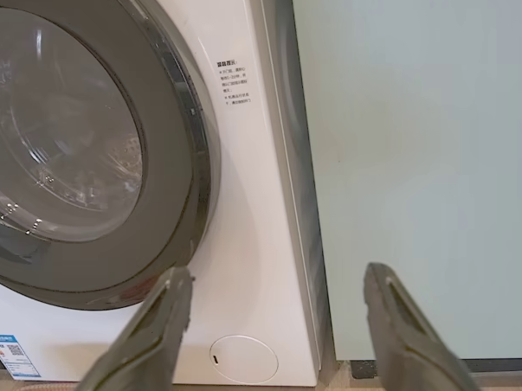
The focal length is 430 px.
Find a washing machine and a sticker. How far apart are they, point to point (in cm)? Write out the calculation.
Washing machine: at (53, 41), depth ~ 47.8 cm
Sticker: at (229, 72), depth ~ 45.8 cm
Gap across the image ~ 20.8 cm
Depth gap = 47.8 - 45.8 = 2.0 cm
Straight-line distance = sqrt(gap across the image**2 + depth gap**2) = sqrt(20.8**2 + 2.0**2) = 20.9 cm
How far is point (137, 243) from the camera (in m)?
0.557
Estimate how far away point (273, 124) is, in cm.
48.2
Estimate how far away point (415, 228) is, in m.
0.526
